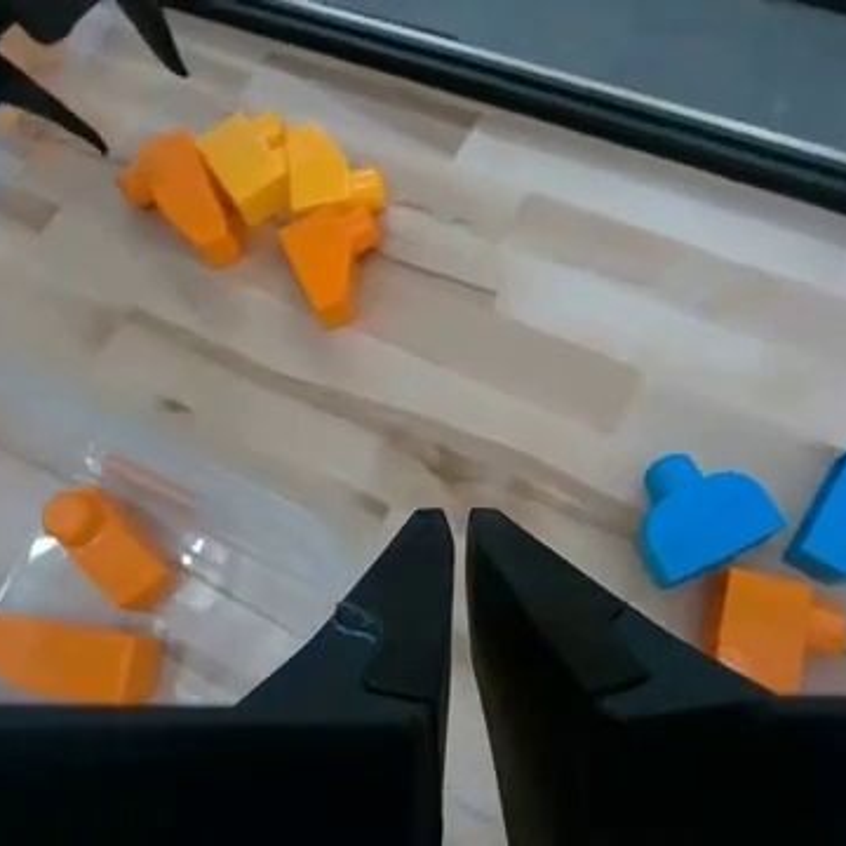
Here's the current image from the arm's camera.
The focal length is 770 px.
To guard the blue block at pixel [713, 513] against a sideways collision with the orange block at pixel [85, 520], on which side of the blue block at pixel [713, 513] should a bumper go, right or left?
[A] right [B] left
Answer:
B
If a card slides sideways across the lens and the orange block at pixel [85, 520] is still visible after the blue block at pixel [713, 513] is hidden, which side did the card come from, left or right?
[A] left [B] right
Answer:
B
